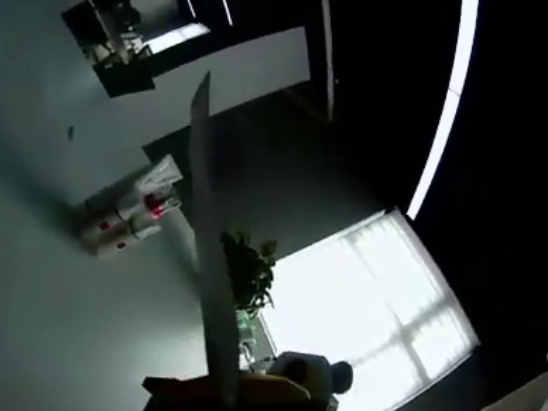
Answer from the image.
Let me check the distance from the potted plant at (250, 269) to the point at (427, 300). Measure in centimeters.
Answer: 216.9 centimeters.
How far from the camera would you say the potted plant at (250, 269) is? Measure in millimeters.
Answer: 1224 millimeters.
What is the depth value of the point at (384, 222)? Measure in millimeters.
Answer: 3071 millimeters.
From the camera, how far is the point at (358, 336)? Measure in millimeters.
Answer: 2391 millimeters.
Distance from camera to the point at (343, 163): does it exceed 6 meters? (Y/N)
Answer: N.
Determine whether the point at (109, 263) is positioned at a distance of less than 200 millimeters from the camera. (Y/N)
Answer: N.
